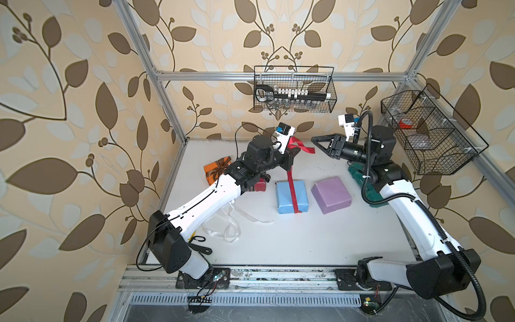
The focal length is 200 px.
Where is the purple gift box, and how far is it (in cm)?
(331, 194), 89.9 cm
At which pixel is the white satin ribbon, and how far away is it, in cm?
(231, 231), 87.0 cm
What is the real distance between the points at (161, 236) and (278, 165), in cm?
36.6
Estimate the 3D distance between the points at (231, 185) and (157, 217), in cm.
17.9
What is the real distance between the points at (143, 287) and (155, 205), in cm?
36.4
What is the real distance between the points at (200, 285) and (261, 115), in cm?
84.3
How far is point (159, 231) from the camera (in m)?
0.462
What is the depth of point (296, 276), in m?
0.764
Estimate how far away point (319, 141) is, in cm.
67.7
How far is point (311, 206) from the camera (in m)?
0.956
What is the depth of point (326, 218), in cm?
91.6
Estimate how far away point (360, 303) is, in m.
0.709
